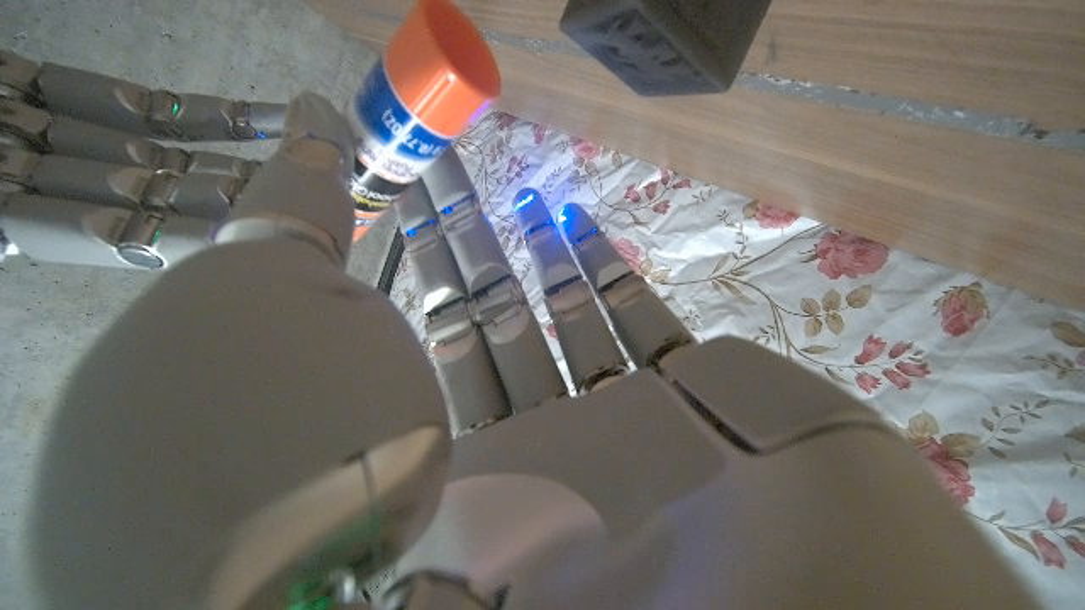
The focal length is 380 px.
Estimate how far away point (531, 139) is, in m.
0.671
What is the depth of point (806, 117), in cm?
24.3
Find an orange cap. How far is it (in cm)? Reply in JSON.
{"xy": [438, 58], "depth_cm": 8.9}
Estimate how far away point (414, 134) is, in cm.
10.1
